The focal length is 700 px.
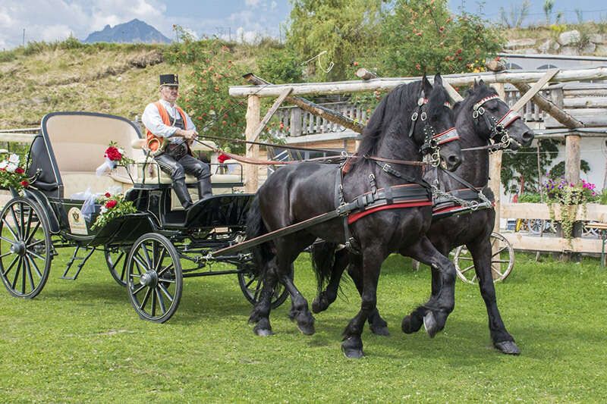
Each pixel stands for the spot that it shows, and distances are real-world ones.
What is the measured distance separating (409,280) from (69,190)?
5110 mm

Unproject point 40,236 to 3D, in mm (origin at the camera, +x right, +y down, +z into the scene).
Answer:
(-5230, 694, 13961)

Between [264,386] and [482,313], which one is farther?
[482,313]

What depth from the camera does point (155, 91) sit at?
35.9 metres

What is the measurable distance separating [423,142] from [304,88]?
5.27m

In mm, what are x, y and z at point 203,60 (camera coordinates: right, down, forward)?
(-2661, -3784, 18719)

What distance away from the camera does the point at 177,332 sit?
276 inches

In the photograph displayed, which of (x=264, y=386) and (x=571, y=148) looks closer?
(x=264, y=386)

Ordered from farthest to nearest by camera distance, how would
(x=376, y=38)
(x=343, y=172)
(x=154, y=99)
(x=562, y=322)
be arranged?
(x=154, y=99) > (x=376, y=38) > (x=562, y=322) > (x=343, y=172)

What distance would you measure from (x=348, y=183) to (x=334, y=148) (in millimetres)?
16031

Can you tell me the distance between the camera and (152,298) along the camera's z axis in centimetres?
750

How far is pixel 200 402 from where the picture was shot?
15.9 ft

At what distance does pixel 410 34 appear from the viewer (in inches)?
683

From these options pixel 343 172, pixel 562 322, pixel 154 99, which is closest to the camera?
pixel 343 172

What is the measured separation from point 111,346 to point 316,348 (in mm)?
1860

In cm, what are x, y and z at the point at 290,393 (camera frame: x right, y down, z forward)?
(-9, 139, 511)

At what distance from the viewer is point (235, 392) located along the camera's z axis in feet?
16.7

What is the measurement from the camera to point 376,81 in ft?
34.7

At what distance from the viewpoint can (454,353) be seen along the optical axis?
643 cm

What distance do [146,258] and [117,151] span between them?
124cm

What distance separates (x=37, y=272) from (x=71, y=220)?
798 mm

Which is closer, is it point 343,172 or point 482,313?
point 343,172

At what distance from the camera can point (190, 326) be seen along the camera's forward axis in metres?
7.36
